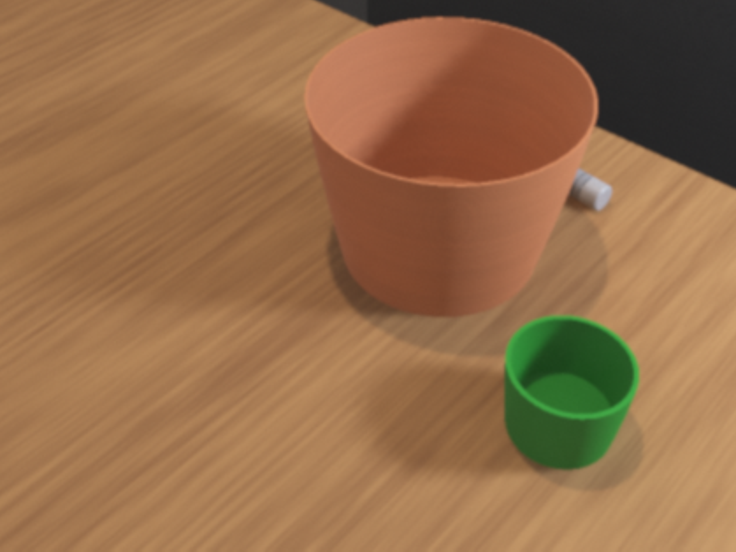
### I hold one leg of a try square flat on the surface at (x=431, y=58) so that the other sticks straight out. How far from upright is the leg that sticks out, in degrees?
82

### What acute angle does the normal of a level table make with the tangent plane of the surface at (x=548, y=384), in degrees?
90

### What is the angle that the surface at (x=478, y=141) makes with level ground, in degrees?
80

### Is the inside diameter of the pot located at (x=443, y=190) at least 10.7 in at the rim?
No.

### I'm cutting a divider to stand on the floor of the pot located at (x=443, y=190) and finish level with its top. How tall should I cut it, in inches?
4.1

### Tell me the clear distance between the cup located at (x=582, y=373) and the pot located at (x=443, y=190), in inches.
1.6

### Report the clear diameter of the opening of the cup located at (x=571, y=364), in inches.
2.2

